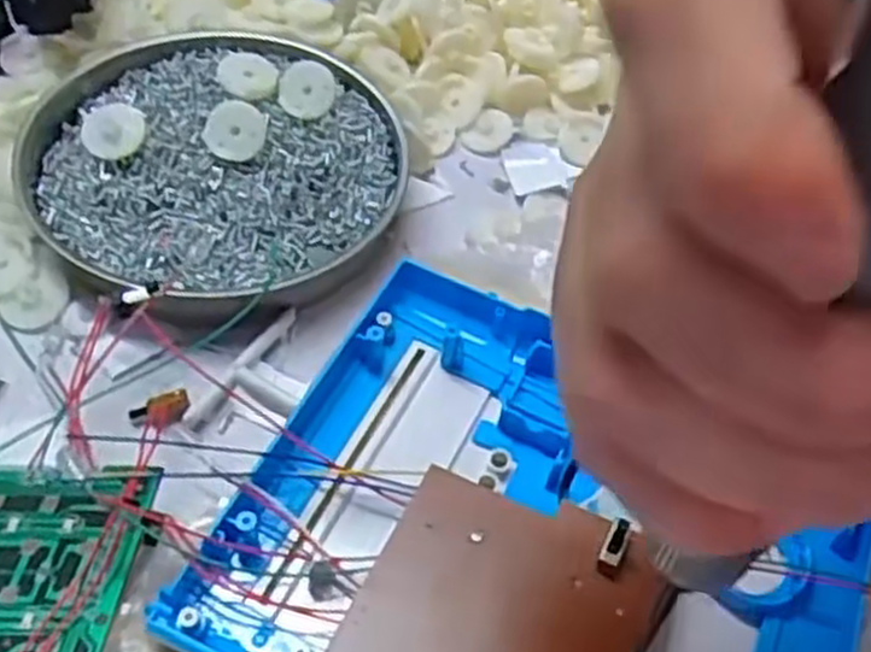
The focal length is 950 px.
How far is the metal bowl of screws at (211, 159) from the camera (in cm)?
36.6
